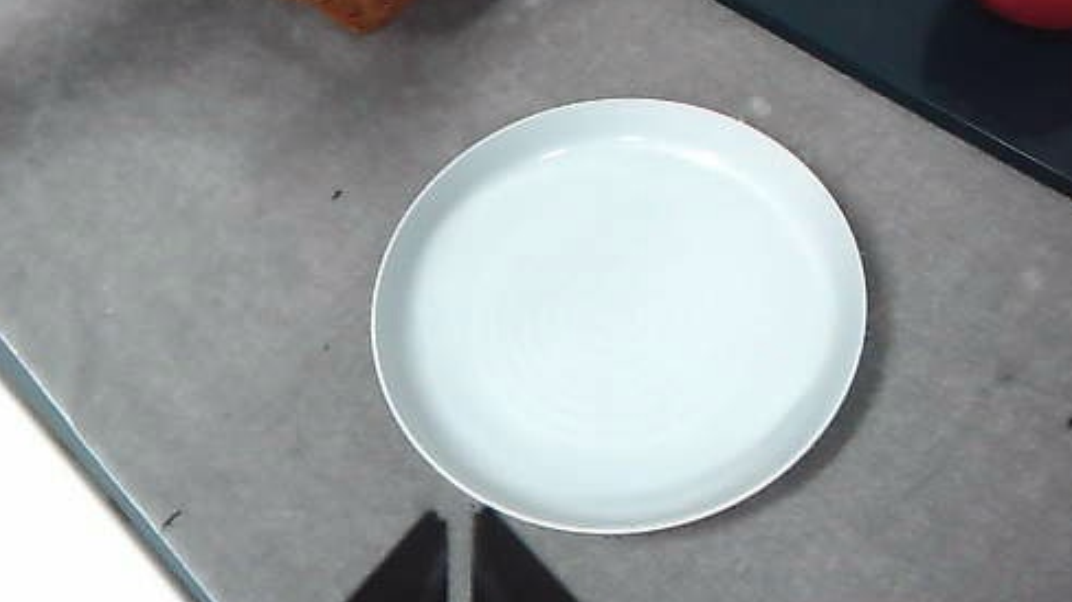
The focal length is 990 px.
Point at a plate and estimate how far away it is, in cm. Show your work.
Position in the image: (618, 310)
Edges: (372, 317), (866, 317)
Span in pixels = 866 - 372 = 494 px
Real span: about 18.7 cm
Distance = focal length * real span / span in pixels = 990 * 18.7 / 494 = 37.5 cm
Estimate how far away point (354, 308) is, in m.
0.42
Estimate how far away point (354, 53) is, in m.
0.49
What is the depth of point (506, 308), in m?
0.40
